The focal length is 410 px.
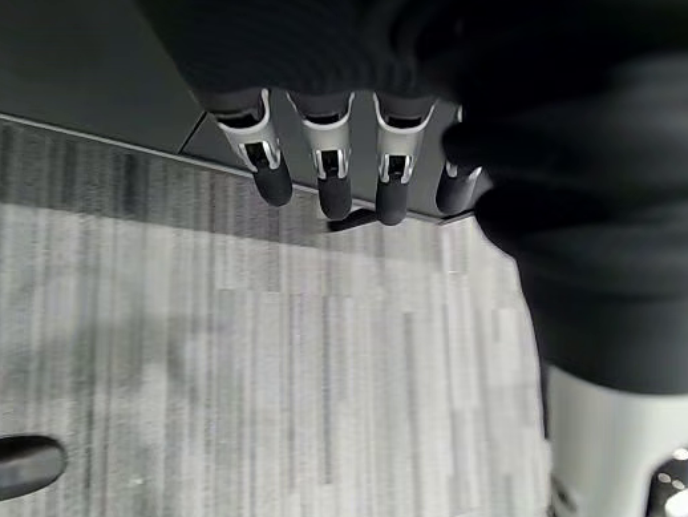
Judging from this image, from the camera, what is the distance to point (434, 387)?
853mm

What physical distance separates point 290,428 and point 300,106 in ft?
2.056

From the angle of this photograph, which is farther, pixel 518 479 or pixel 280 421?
pixel 518 479

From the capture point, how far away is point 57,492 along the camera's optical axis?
20.07 inches

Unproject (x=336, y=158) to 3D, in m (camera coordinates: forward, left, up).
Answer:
(0.167, 0.003, 0.040)

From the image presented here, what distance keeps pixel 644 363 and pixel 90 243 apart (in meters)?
0.619

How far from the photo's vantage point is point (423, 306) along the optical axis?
861mm

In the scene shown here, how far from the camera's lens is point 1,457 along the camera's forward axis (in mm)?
475

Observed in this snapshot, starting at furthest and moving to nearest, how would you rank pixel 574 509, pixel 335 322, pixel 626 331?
pixel 335 322 → pixel 574 509 → pixel 626 331

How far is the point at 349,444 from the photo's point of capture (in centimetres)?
72.7

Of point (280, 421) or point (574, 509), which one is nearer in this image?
point (574, 509)

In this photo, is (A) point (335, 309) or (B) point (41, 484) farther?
(A) point (335, 309)

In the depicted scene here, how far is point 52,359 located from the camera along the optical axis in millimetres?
523

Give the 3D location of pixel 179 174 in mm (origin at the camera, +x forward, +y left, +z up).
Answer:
(626, 235, 120)

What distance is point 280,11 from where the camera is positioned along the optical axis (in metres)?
0.071

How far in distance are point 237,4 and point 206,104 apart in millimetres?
47

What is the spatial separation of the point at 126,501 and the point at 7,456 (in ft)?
0.483

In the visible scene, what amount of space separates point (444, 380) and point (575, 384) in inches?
33.71

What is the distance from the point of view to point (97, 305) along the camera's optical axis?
553 mm

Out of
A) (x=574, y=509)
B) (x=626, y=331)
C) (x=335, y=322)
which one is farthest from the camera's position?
(x=335, y=322)

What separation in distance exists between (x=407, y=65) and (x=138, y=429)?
2.028ft

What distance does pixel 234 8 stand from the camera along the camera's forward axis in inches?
2.88

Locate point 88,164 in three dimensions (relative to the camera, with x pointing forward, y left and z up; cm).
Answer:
(56.7, 32.7, 12.1)
